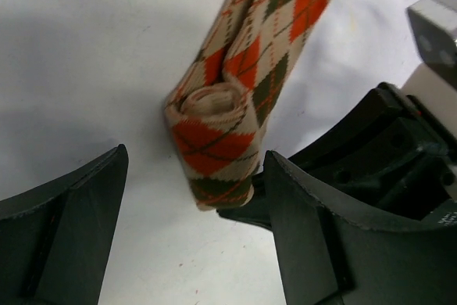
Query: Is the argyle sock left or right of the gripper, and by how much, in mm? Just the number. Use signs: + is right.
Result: 12
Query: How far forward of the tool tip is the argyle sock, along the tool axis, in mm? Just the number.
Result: 30
